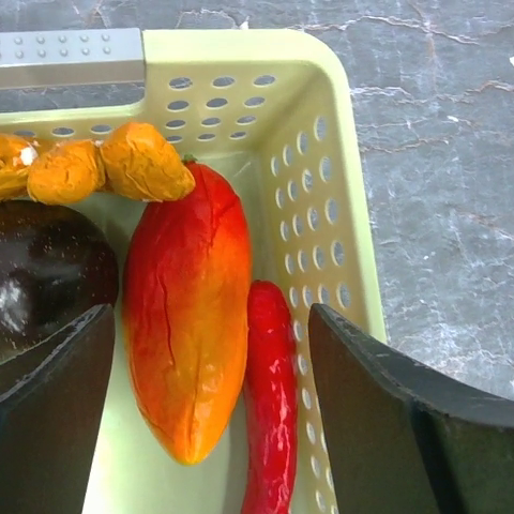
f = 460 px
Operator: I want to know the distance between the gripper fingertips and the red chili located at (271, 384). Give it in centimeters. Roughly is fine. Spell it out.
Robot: six centimetres
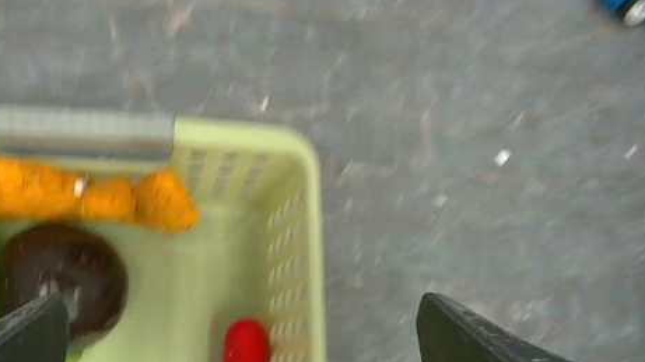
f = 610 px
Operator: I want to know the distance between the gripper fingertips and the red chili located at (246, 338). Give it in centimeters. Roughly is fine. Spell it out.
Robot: sixteen centimetres
